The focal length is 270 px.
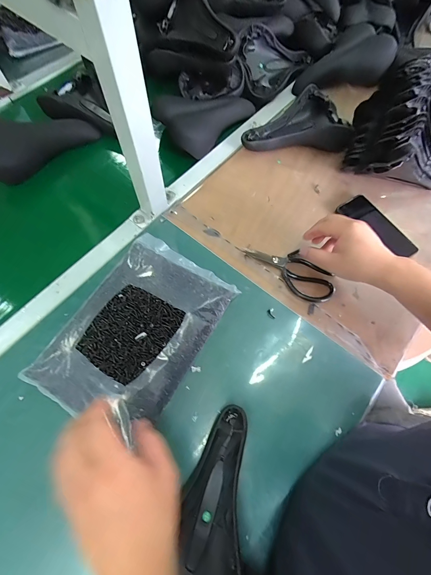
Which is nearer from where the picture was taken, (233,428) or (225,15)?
(233,428)

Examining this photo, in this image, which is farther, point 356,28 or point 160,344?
point 356,28

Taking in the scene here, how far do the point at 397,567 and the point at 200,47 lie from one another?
0.845 metres

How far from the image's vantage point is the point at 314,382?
435 mm

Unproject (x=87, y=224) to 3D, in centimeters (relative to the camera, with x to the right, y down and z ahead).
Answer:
(-43.0, -21.2, 91.7)

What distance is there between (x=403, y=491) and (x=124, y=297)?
395mm

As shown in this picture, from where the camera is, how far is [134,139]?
38.3 centimetres

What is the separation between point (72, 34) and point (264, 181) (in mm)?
402

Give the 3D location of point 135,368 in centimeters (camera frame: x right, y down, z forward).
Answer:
(-11.9, 12.0, 40.5)

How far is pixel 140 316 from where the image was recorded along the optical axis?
0.431 m

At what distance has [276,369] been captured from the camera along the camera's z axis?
442mm

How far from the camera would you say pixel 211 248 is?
1.745 ft

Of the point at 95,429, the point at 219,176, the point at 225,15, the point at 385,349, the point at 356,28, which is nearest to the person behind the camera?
the point at 95,429

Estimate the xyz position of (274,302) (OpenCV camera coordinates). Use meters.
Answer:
(0.107, 0.027, 0.490)

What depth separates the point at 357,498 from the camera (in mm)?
236

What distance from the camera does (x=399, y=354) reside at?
1.510 feet

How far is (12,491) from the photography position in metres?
0.370

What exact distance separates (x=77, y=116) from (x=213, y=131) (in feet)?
1.021

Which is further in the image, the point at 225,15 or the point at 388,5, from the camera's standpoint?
the point at 388,5

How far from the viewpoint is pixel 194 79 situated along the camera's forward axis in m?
0.700

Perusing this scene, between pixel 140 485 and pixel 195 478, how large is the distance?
140mm

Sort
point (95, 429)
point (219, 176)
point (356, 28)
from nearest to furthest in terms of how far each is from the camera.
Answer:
point (95, 429) → point (219, 176) → point (356, 28)

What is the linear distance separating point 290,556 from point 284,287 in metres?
0.358
